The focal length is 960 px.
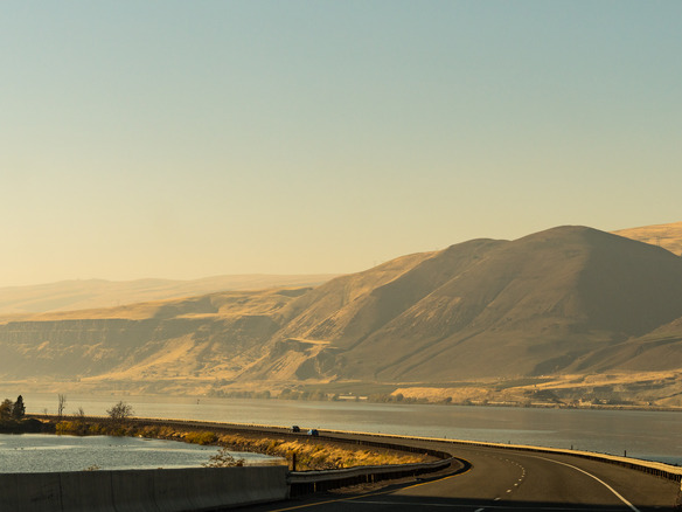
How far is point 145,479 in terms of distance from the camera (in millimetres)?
23557

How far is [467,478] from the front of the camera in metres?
46.2

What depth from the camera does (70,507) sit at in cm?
2029

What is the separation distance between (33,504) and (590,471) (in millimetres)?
42785

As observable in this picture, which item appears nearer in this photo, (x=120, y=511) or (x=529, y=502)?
(x=120, y=511)

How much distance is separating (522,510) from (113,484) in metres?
13.0

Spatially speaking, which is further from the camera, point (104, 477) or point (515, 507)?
point (515, 507)

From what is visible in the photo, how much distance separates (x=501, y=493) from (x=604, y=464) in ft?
118

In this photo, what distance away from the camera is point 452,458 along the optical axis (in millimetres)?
70034

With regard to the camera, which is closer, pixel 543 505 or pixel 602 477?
pixel 543 505

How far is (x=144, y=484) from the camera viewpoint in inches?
921

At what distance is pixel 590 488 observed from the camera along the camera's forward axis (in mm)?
40353

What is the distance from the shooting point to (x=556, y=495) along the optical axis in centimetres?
3581

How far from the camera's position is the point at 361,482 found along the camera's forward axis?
4215 cm

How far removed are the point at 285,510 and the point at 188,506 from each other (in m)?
2.93

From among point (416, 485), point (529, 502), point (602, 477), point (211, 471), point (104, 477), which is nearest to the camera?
point (104, 477)

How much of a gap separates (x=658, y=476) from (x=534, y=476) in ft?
30.0

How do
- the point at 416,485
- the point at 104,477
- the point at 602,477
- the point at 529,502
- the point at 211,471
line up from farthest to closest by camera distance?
the point at 602,477
the point at 416,485
the point at 529,502
the point at 211,471
the point at 104,477

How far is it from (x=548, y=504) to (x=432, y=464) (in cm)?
2482

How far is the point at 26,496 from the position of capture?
1908cm

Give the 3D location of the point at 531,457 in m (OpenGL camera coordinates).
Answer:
(15.28, -16.12, -77.23)

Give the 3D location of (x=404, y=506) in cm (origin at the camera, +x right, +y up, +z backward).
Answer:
(192, -755, -2901)

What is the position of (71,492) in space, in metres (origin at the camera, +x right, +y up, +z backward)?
(-5.75, -5.05, -20.43)
